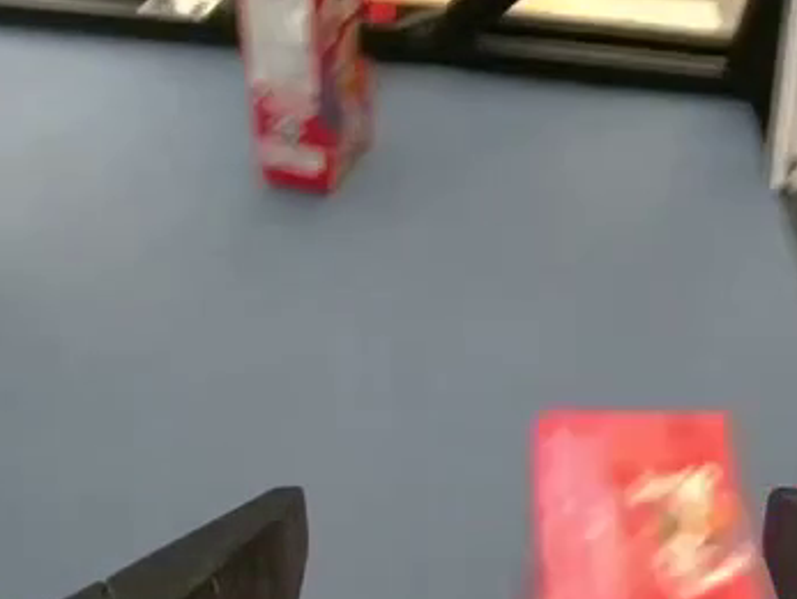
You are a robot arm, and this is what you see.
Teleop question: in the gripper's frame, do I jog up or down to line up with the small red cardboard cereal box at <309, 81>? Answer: up
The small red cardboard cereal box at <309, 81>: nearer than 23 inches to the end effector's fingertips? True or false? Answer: true
